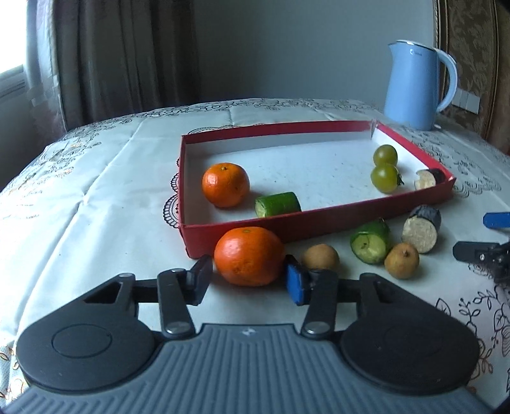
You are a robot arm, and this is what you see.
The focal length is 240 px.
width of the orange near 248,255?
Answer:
In reality, the orange near 248,255 is 4.4 cm wide.
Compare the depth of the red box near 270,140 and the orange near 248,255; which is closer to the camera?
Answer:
Of the orange near 248,255 and the red box near 270,140, the one nearer the lens is the orange.
